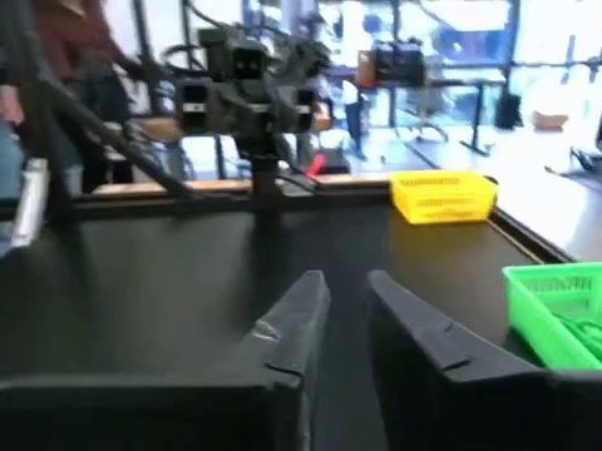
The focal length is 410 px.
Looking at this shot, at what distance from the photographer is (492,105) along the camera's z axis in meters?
3.72

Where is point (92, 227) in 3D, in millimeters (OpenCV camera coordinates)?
(-355, 3, 698)

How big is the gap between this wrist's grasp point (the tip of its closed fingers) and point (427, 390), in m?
0.05

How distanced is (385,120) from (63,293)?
3558mm

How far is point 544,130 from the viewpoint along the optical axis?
377.8cm

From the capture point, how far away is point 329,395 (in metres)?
0.33

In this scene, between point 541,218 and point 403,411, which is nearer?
point 403,411

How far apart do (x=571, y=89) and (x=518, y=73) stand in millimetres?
535

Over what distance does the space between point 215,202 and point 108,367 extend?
395mm

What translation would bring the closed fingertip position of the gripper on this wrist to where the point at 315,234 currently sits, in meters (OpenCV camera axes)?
(0.009, -0.004, 0.529)

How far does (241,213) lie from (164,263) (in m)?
0.20

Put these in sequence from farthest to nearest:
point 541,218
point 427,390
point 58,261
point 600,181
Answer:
point 600,181 → point 541,218 → point 58,261 → point 427,390

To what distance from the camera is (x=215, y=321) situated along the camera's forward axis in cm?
43.3

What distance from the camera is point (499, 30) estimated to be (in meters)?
3.52

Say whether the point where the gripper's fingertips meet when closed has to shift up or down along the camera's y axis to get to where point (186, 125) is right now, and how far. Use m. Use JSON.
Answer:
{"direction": "up", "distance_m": 0.140}

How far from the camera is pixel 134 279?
0.52 m

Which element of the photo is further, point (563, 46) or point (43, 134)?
point (563, 46)

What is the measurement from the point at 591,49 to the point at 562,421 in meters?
4.61

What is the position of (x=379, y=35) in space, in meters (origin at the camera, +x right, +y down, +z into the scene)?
(0.690, -1.667, 3.533)

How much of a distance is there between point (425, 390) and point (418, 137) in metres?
4.00

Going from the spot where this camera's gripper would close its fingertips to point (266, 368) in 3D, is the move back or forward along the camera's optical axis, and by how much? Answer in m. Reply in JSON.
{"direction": "back", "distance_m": 0.050}

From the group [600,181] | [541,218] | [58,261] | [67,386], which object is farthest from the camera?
[600,181]

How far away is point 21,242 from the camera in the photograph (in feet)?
2.05

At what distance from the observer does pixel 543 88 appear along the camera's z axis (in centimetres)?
365.3

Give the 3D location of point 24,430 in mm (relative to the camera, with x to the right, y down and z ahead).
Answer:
(-23, 17, 35)

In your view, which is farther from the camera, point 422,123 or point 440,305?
point 422,123

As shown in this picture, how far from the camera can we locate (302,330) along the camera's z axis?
71mm
